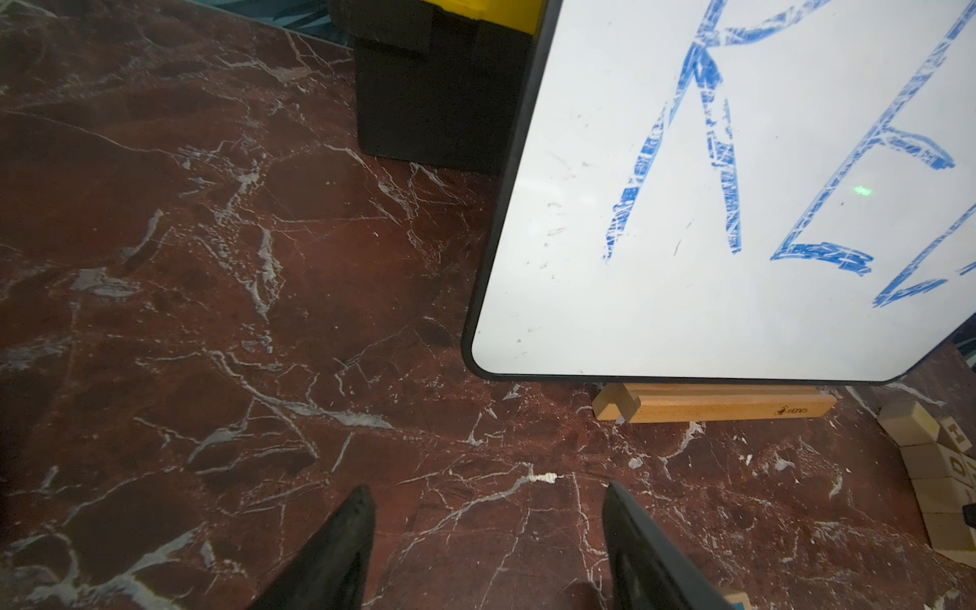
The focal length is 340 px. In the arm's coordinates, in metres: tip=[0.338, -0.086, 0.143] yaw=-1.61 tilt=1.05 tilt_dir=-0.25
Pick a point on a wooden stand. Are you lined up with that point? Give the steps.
Wooden stand: at (645, 403)
Where the gripper would land, going straight down: (412, 513)
Gap right in the picture: about 0.126 m
Gap up in the picture: about 0.054 m
Picture right, in the arm's axes = (cos(yaw), sin(yaw)) = (cos(-1.61), sin(-1.61)) = (-0.039, -0.999)
Picture up, in the arm's axes = (-sin(yaw), cos(yaw)) = (0.999, -0.039)
Move = gap right * picture right + gap up * picture up = 0.126 * (-0.039, -0.999) + 0.054 * (0.999, -0.039) = (0.049, -0.128) m
Goal = tip + move = (0.338, -0.086) + (0.049, -0.128) = (0.387, -0.214) m
Length of the move = sqrt(0.049^2 + (-0.128)^2) = 0.137 m
Lined up (within 0.02 m)? 0.137 >= 0.02, so no
